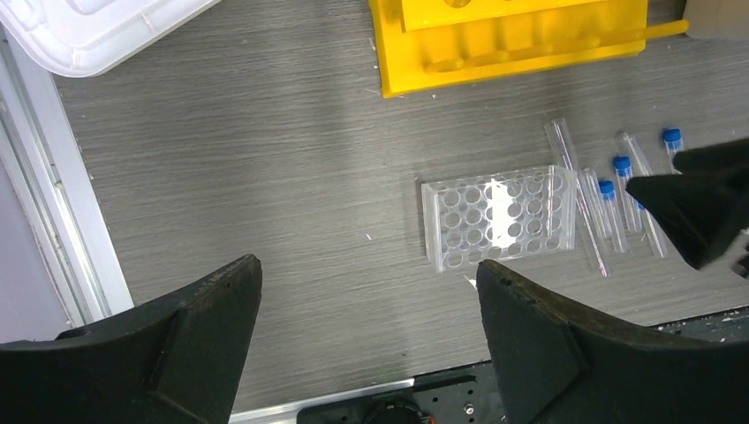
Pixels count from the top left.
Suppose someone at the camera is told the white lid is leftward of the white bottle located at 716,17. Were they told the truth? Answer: Yes
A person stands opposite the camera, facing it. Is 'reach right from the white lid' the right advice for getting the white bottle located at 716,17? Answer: No
